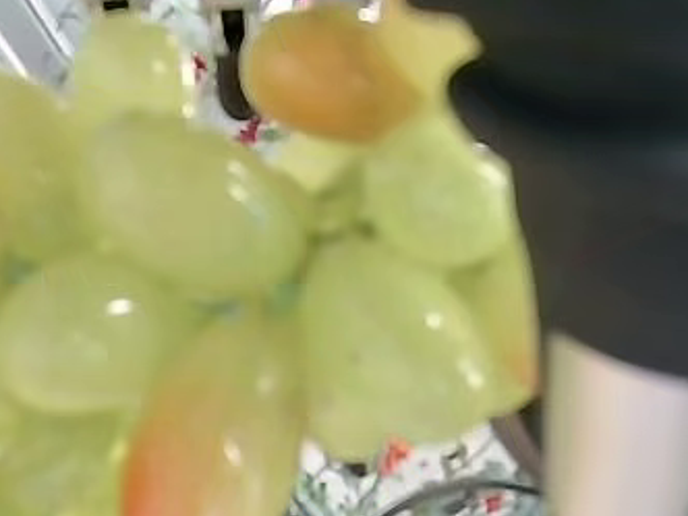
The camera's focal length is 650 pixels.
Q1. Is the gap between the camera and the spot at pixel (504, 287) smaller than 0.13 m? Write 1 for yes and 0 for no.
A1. 1

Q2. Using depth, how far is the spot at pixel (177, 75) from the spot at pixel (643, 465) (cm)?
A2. Looks like 11.1 cm.

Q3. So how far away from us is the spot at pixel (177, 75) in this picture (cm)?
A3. 13.5 cm, roughly.

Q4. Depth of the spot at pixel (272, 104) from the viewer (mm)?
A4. Depth: 101 mm.

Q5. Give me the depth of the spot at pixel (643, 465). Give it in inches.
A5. Approximately 2.7 in.

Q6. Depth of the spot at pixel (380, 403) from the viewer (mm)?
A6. 81 mm or so.

